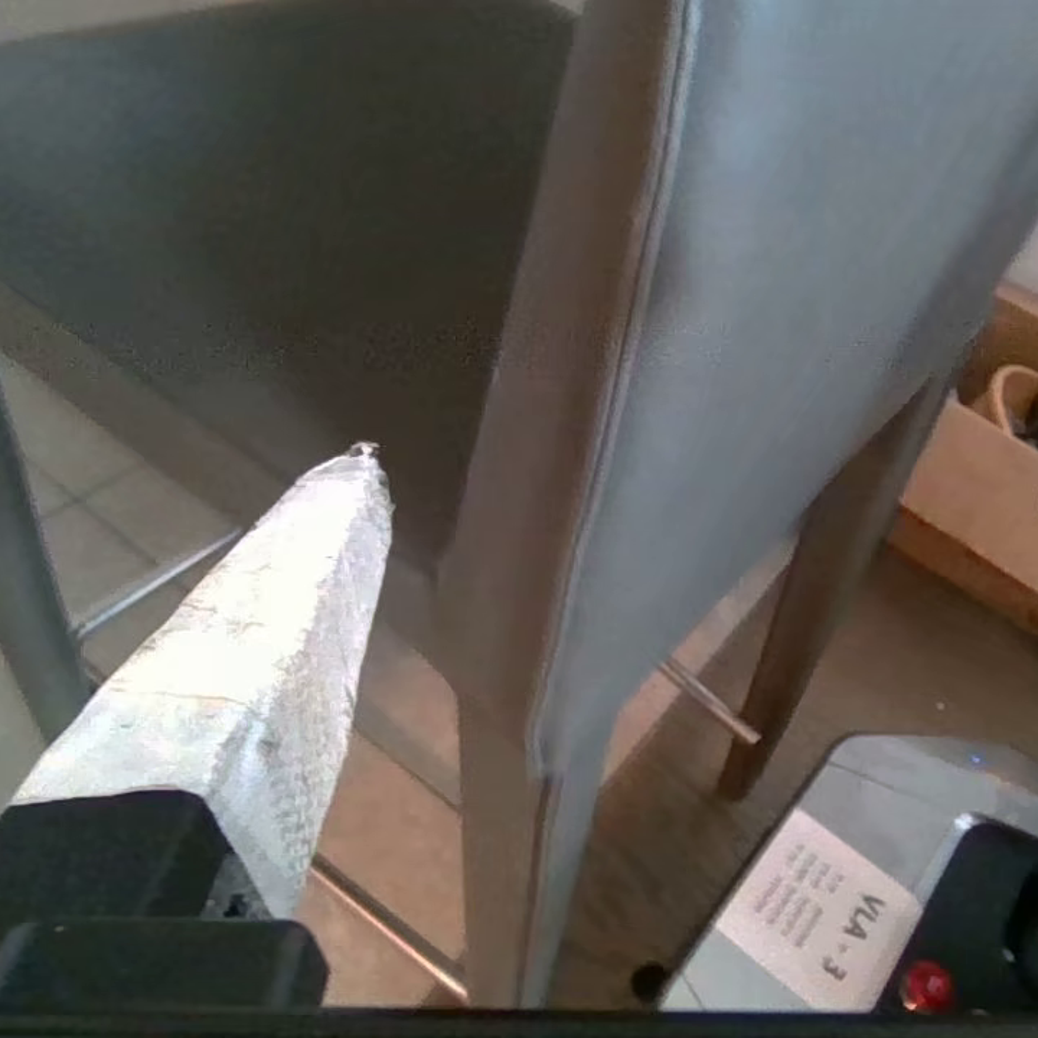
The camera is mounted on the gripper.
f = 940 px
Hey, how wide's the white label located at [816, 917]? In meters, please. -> 0.099 meters.
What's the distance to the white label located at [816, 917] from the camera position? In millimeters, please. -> 568 millimeters.
